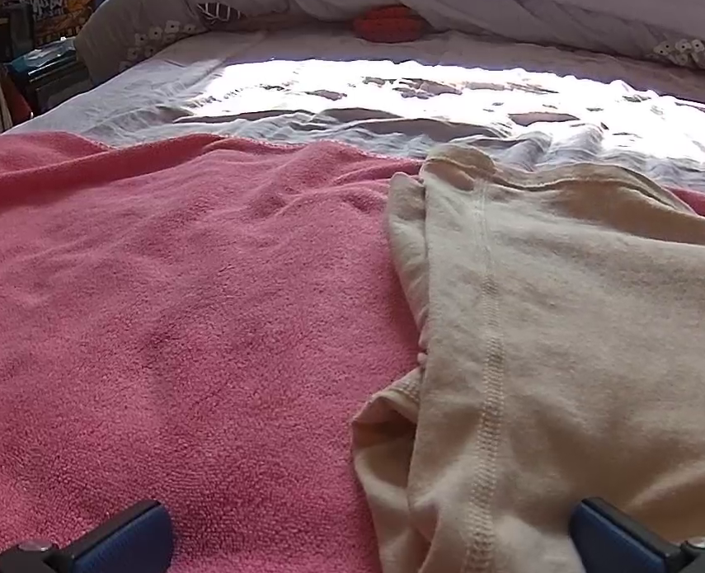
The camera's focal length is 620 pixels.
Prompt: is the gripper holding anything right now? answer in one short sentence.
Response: no, the gripper's jaws are open and not holding anything.

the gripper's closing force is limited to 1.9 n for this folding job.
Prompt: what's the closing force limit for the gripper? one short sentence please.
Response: the closing force limit is 1.9 n.

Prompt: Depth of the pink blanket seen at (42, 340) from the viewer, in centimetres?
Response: 20.4

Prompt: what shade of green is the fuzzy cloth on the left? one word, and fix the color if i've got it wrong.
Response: pink

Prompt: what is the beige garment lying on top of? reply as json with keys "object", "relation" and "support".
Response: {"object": "beige garment", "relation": "on", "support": "pink cloth"}

